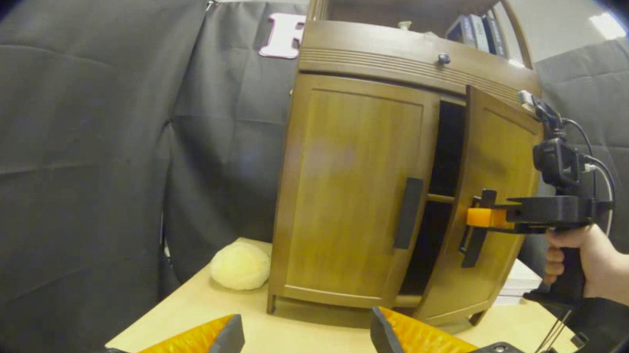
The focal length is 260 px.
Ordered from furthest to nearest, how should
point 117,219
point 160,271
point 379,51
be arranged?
point 160,271 → point 117,219 → point 379,51

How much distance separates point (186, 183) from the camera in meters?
0.993

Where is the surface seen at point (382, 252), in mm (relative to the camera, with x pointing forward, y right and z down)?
(519, 153, 191)

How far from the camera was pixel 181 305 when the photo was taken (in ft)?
1.826

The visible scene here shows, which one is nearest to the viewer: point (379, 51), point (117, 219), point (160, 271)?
point (379, 51)

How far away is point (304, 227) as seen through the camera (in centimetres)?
52.5

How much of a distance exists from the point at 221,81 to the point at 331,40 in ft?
2.221

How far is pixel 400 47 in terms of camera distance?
1.527 feet

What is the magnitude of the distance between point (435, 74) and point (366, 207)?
0.365 m

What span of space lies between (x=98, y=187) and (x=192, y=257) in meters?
0.638

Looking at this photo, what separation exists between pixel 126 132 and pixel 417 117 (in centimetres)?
88.2

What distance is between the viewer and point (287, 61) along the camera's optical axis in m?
1.010

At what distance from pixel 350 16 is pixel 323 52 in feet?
1.636

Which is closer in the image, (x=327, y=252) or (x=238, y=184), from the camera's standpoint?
(x=327, y=252)

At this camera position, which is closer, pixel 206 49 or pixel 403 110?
pixel 403 110

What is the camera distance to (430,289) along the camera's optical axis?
1.365ft

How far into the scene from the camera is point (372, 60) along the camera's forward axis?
0.473 meters

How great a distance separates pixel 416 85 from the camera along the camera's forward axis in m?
0.474

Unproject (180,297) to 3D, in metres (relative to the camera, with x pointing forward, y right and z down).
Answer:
(0.591, -0.401, 0.408)

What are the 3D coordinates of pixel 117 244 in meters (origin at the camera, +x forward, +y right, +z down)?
(0.654, -0.696, 0.261)

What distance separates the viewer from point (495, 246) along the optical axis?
45.1 cm

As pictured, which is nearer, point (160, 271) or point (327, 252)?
point (327, 252)

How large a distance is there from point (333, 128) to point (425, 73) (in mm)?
251
